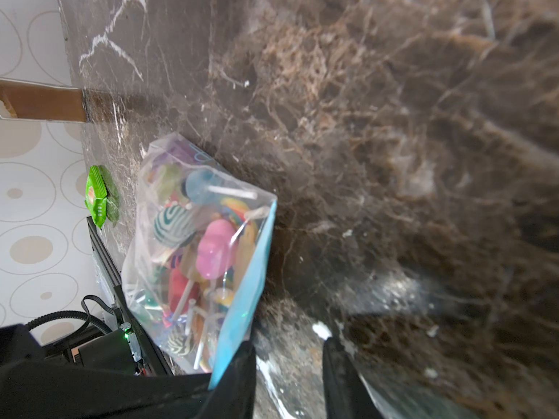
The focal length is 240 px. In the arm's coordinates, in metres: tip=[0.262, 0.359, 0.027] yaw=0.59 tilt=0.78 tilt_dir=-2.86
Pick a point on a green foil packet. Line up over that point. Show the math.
Green foil packet: at (97, 196)
Where the gripper would land: (315, 330)
Offset right in the image ≈ -0.366 m
Offset up in the image ≈ 0.008 m
Image right, in the arm's axes = (cos(yaw), sin(yaw)) = (cos(0.59), sin(0.59)) = (0.831, 0.556)
Image up, in the arm's axes = (-sin(yaw), cos(yaw)) = (-0.556, 0.831)
Move = offset right · image right + offset up · image up = -0.366 · (0.831, 0.556) + 0.008 · (-0.556, 0.831) = (-0.309, -0.197) m
Target = tip + move = (0.262, 0.359) + (-0.309, -0.197) = (-0.047, 0.162) m
Distance to move = √((-0.309)² + (-0.197)²) = 0.366 m
Already lined up (within 0.02 m)? 0.366 ≥ 0.02, so no
